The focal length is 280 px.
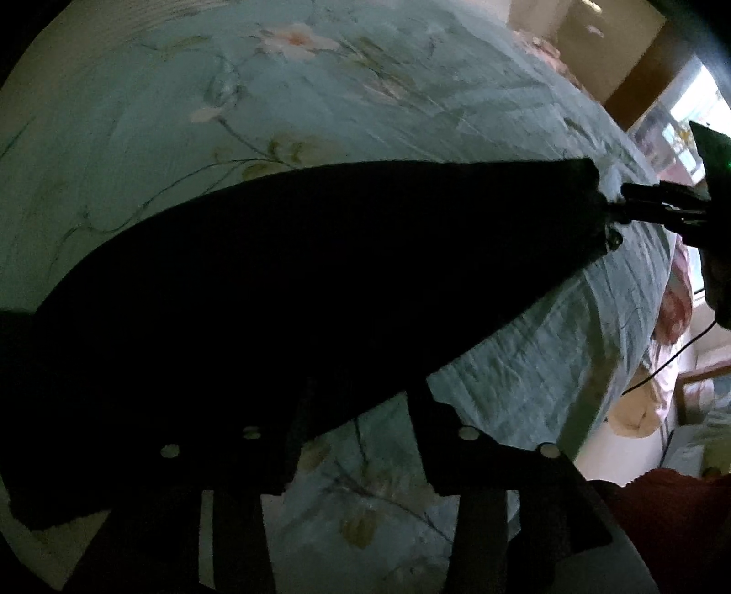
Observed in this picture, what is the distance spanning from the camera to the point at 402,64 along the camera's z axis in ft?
0.83

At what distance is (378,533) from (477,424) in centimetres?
9.3

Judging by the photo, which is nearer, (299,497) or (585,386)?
(299,497)

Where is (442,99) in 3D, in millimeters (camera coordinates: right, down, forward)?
(92, -230, 243)

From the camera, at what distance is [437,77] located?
9.96 inches

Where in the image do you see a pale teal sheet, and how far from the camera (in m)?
[411, 105], 0.236 m

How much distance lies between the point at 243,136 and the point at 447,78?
258 mm

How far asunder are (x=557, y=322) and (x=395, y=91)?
277 millimetres

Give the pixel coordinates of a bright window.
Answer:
(685, 123)

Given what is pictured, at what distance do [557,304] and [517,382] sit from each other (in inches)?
3.12

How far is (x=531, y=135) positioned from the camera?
247 mm

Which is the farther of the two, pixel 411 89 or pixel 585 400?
pixel 411 89

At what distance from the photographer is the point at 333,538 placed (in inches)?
4.94

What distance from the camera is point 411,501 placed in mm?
138

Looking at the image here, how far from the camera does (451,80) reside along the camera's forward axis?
0.26 meters

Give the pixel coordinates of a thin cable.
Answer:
[662,366]

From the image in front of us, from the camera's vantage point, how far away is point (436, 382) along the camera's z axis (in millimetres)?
164

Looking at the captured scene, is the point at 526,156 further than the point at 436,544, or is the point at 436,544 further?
the point at 526,156

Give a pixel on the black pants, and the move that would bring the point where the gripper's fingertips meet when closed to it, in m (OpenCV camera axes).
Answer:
[297, 283], offset (-0.032, -0.046, 0.014)

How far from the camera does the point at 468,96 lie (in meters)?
0.25

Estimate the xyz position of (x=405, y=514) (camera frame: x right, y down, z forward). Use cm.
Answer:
(2.8, 12.5, 13.5)
